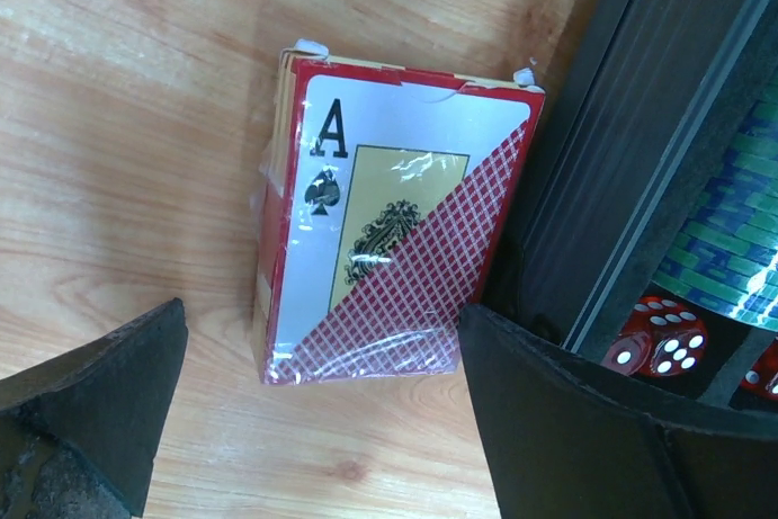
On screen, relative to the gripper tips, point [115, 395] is lower.
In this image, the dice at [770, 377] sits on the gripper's right.
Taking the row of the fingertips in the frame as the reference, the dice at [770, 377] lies below it.
